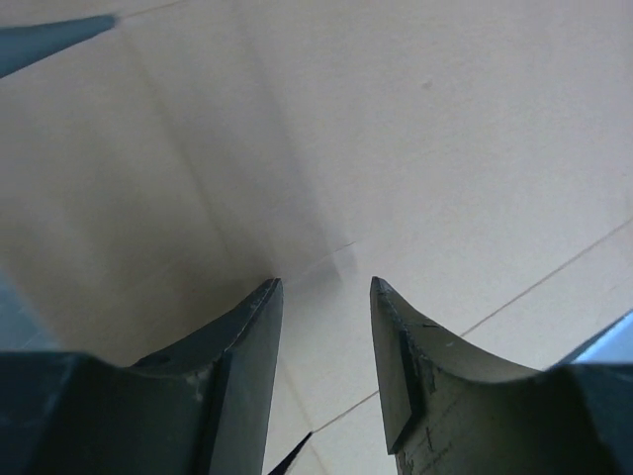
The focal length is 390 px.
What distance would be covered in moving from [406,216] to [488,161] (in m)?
0.052

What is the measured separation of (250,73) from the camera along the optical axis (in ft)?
0.416

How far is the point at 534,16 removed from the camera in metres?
0.174

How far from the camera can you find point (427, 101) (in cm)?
16.1

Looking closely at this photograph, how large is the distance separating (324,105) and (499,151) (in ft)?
0.322

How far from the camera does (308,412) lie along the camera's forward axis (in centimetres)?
18.0

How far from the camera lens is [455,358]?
2.92 inches

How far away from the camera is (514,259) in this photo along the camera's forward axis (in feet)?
0.703

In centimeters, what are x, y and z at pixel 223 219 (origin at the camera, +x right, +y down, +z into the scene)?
(-3.5, -0.7, 13.7)

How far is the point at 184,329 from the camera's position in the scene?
0.142m

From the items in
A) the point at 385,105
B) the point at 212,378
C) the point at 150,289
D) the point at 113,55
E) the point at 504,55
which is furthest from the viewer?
the point at 504,55

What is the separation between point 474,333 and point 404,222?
0.090 metres

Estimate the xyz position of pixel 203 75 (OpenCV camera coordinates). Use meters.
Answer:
(-0.037, -0.051, 0.121)

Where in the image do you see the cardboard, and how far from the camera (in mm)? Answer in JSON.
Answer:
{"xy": [396, 119], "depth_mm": 157}

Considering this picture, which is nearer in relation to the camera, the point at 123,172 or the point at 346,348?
the point at 123,172

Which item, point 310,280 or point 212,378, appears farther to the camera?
point 310,280

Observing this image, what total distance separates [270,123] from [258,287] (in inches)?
2.27

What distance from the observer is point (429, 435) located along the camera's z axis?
0.067 meters
